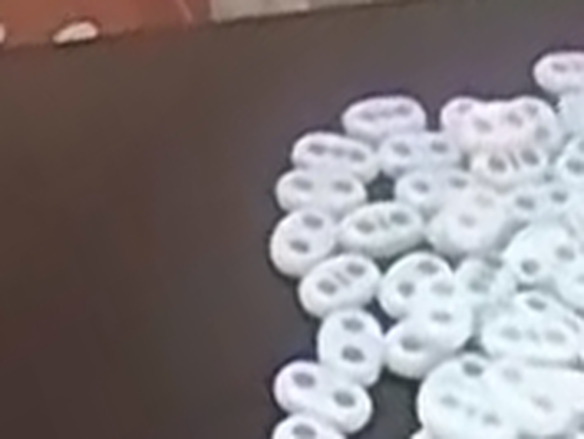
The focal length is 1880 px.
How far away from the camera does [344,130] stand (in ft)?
1.621

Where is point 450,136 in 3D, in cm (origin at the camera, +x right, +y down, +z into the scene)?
(4.1, -2.2, 50.0)

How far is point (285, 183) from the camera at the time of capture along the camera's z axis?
1.557 feet

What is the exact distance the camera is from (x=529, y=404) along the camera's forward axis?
0.423m

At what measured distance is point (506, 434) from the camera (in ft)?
1.364

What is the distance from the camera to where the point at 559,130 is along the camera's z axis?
513 mm

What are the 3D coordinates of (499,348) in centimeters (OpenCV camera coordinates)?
(4.7, 3.0, 43.4)

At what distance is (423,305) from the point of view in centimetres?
44.4

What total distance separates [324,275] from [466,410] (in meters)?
0.054

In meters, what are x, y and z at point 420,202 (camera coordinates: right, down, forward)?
(0.032, -0.004, 0.480)

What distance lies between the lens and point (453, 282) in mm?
453

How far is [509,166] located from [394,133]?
1.23 inches

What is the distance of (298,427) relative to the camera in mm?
411

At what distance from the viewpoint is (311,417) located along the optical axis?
1.361ft
